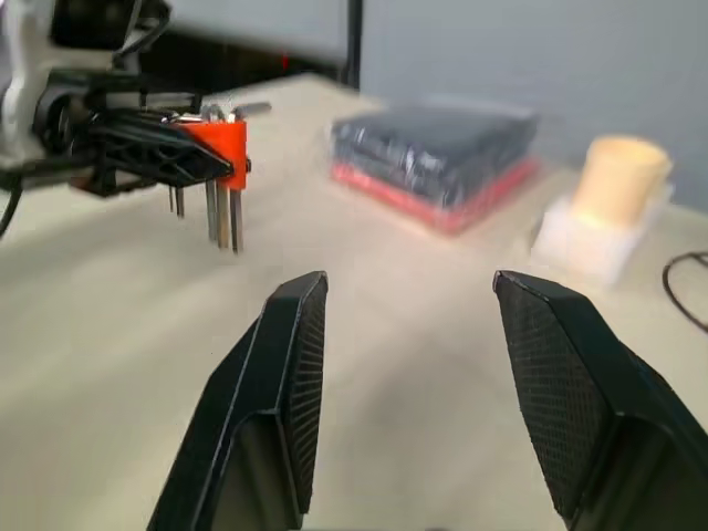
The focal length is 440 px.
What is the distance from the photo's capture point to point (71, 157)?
0.652ft

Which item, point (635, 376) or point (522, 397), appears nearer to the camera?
point (635, 376)

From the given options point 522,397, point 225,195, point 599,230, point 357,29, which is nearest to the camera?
point 522,397

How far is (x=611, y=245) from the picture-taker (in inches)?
14.72

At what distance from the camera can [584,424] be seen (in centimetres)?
6.3

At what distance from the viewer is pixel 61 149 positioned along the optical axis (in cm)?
19.9

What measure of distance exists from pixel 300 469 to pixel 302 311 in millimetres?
25

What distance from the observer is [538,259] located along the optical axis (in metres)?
0.409

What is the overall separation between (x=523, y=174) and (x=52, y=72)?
19.92 inches

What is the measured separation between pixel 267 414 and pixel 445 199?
1.289 ft

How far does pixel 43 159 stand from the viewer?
197 mm

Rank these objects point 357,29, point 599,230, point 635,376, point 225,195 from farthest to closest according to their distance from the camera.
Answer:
point 357,29
point 599,230
point 225,195
point 635,376

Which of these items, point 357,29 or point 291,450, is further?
point 357,29

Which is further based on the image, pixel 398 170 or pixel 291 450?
pixel 398 170

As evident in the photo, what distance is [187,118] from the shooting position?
19.3 centimetres

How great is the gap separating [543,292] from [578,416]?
0.89 inches

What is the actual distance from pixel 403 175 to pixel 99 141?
0.308 meters

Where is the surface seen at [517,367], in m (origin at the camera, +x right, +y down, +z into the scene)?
(0.034, 0.021, 0.087)

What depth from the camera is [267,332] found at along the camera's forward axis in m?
0.070

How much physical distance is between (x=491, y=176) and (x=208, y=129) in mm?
381

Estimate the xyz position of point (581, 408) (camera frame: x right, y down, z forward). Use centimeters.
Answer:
(3.4, 2.1, 6.4)

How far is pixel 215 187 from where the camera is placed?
0.660 ft

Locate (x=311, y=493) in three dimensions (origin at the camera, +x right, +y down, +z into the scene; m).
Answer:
(-0.006, 0.040, 0.076)
